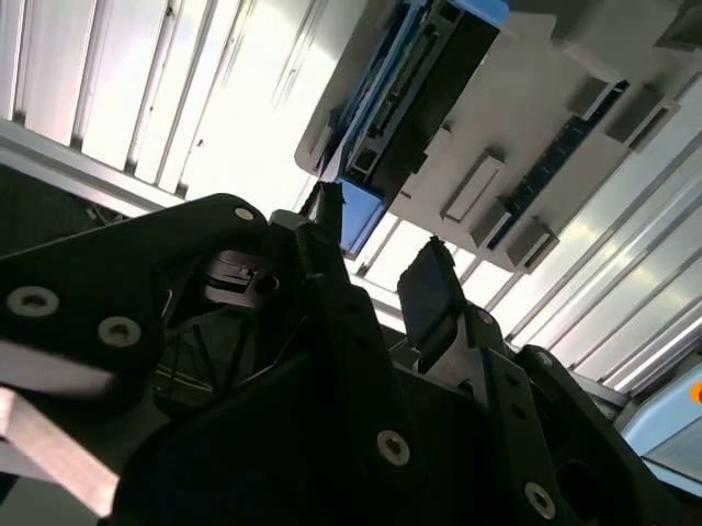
Input: The disk at [416, 87] is how far from the camera?
a. 14.9cm
b. 71.9cm
c. 32.7cm
d. 6.8cm
Output: a
Input: Measure the disk at [416, 87] to the tray at [527, 143], straight line.
a. 9.1cm
b. 18.8cm
Output: b
Input: Guess how far the tray at [527, 143] is from the lens.
a. 15.0cm
b. 30.5cm
Output: b
Input: distance from camera to the surface at [659, 182]?
a. 48.8cm
b. 32.8cm
Output: b
Input: Work out whether the surface at [630, 358] or the surface at [540, 73] is the more distant one.
a. the surface at [630, 358]
b. the surface at [540, 73]
Output: a
Input: For the surface at [599, 21] and the surface at [360, 52], whose distance to the camera is larger?
a. the surface at [360, 52]
b. the surface at [599, 21]
Output: a
Input: distance camera the surface at [660, 56]
a. 27.6cm
b. 3.5cm
c. 13.9cm
d. 7.0cm
Output: a
